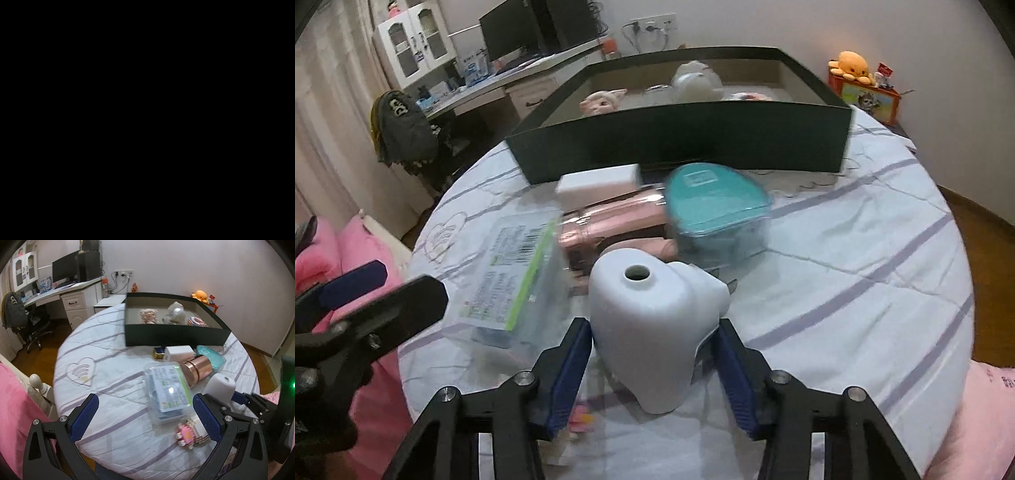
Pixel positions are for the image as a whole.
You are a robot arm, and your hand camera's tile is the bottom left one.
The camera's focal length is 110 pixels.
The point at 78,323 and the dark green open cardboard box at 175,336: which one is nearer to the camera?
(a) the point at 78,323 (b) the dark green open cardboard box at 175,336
b
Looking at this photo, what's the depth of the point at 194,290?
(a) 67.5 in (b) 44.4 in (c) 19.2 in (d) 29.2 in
b
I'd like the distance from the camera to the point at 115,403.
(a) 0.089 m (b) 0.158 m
b
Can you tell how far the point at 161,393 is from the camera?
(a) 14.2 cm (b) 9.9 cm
a
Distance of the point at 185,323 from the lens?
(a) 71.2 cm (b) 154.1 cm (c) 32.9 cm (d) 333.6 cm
c
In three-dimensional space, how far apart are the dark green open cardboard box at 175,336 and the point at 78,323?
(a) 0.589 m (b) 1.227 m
b
